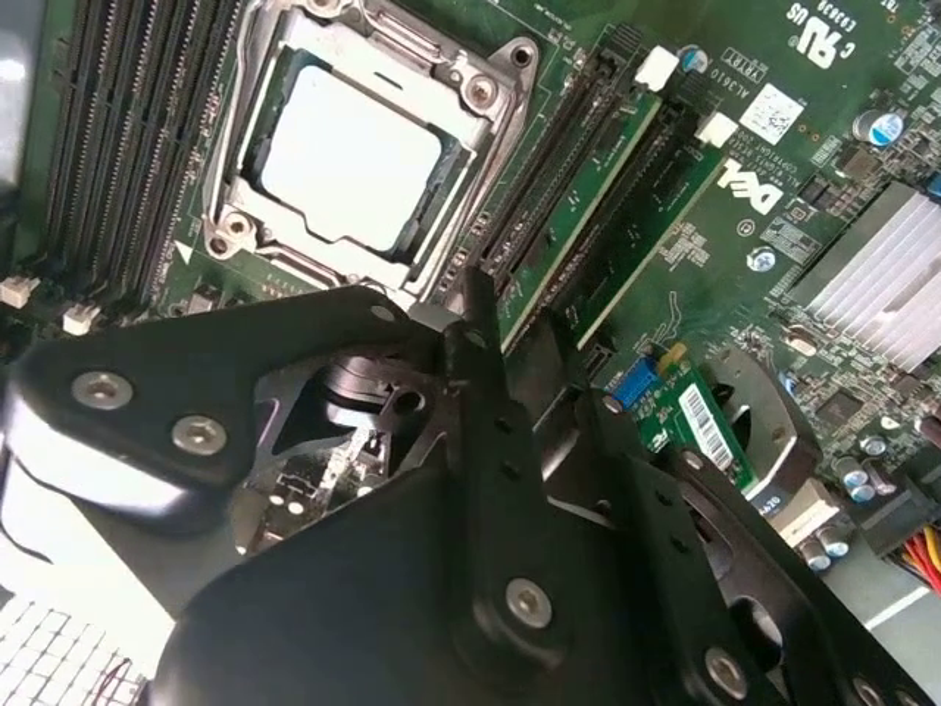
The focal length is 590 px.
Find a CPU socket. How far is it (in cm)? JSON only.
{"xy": [374, 131], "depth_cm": 16.0}
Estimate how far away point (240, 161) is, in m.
0.168
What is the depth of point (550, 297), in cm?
18.4
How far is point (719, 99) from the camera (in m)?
0.156
